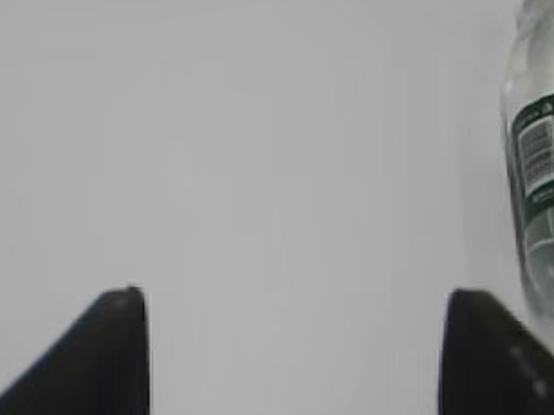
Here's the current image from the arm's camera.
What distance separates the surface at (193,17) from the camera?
47.8 centimeters
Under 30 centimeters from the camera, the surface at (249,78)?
no
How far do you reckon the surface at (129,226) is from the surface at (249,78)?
10.3 centimeters
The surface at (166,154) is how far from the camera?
43.0 centimeters
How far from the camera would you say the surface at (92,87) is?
45.2 centimeters
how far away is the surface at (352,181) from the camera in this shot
42.1 centimeters
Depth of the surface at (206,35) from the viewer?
47.1 centimeters
